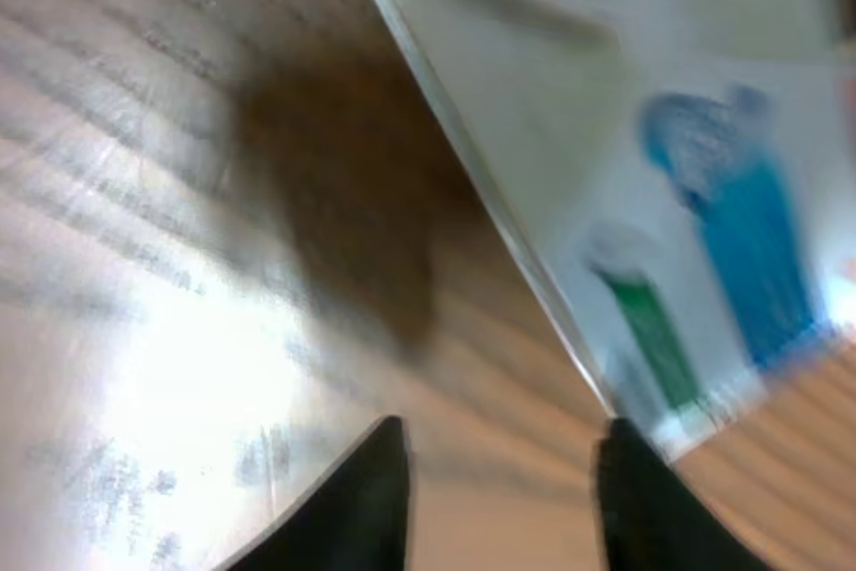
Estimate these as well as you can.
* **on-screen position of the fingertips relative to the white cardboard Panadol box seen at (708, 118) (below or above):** below
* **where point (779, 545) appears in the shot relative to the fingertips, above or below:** below
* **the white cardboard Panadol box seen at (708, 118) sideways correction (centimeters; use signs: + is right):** +2.7
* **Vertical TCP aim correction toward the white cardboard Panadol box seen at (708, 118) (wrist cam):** up
